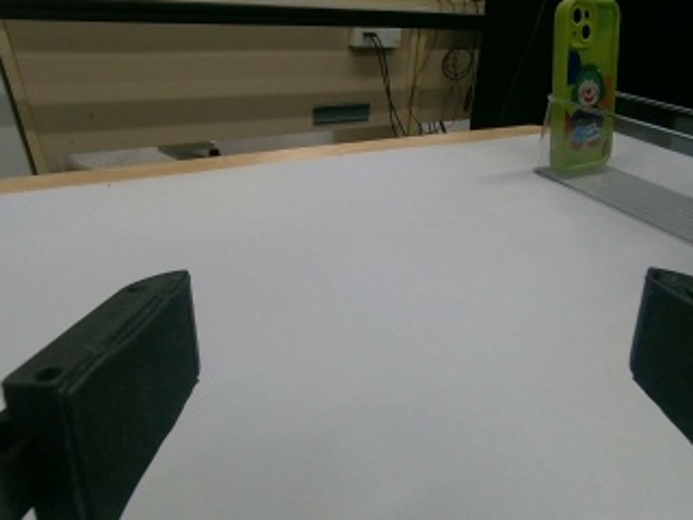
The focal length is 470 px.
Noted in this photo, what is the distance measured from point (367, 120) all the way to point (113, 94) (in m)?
0.795

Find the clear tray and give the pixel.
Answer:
(685, 217)

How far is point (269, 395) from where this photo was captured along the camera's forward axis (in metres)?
0.195

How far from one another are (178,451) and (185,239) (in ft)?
0.543

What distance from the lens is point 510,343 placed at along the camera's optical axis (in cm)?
23.1

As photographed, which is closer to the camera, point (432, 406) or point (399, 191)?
point (432, 406)

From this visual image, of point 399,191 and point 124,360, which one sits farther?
point 399,191

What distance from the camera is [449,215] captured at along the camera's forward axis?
0.360m

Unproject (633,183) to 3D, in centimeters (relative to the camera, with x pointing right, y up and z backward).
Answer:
(24.2, 6.5, -38.5)

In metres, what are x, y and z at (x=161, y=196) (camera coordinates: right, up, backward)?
(-0.142, 0.049, -0.366)

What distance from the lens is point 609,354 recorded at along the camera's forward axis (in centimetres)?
22.7

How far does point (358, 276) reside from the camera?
278 mm

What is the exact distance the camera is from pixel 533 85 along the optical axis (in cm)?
133.7

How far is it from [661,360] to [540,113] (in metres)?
1.443

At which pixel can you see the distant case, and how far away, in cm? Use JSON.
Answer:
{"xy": [583, 89], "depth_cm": 42.4}

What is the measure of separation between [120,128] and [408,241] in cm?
125.6

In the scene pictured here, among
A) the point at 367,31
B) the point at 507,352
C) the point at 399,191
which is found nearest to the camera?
the point at 507,352

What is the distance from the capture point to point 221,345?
0.220 metres

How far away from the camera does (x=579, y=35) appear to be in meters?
0.402
